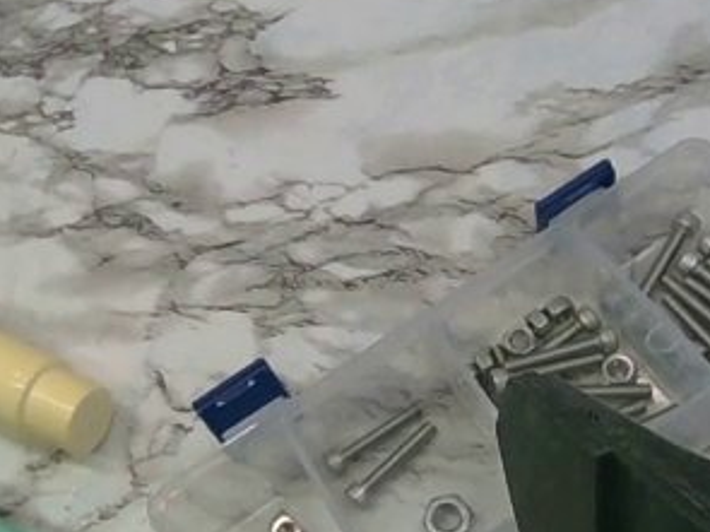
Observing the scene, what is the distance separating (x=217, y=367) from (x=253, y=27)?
16.4cm

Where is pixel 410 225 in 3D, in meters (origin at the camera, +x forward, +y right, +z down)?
(0.345, 0.019, -0.015)

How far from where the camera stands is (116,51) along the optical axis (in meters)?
0.435

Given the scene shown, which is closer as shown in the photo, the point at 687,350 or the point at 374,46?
the point at 687,350

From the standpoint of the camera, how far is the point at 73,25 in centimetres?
45.2

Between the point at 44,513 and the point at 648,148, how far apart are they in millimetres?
246

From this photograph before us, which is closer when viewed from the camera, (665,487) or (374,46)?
(665,487)

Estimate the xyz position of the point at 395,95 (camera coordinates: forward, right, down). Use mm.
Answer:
(377, 15, -67)

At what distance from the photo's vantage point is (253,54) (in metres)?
0.410

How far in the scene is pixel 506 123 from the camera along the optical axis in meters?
0.357

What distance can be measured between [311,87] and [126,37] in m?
0.106

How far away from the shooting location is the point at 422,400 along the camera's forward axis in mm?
307

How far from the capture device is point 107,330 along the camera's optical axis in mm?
355

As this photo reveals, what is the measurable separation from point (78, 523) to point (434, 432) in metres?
0.126

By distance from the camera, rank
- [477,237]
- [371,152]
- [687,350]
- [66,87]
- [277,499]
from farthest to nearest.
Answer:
[66,87], [371,152], [477,237], [277,499], [687,350]

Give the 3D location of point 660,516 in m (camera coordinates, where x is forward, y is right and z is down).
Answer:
(0.093, 0.029, 0.024)

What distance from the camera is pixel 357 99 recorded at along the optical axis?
15.03 inches

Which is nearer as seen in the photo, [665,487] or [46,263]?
[665,487]

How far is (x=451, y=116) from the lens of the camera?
0.365 meters

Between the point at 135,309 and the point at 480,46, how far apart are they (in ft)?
0.556

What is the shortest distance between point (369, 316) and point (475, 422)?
5.5 cm

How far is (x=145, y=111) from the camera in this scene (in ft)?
1.342

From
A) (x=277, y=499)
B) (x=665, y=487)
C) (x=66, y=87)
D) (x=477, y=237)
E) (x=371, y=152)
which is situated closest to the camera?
(x=665, y=487)
